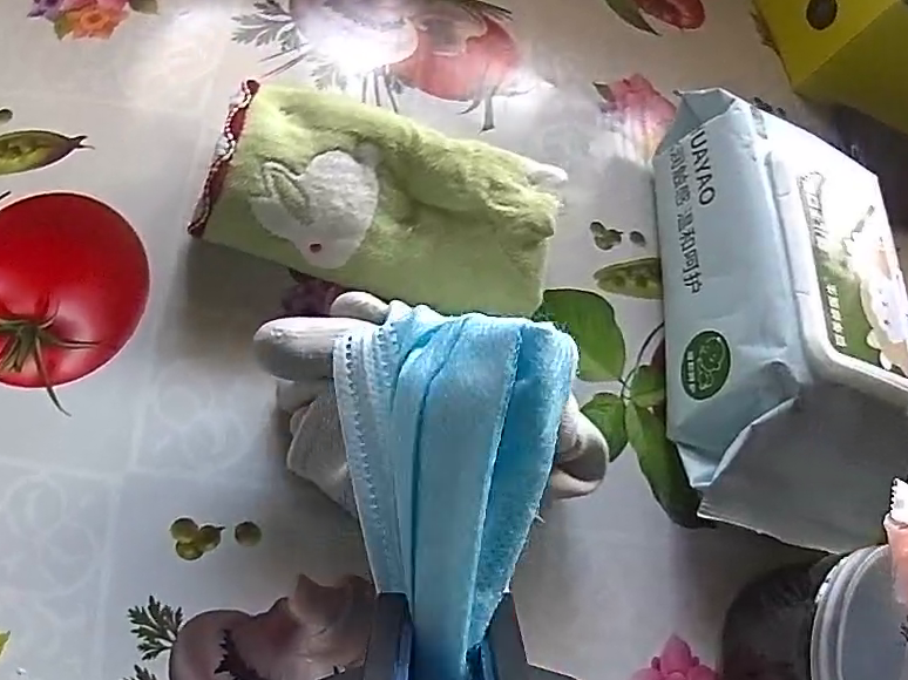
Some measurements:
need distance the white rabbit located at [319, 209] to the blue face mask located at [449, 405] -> About 12.5 cm.
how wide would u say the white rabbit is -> About 3.6 cm.
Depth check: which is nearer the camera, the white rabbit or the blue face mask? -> The blue face mask.
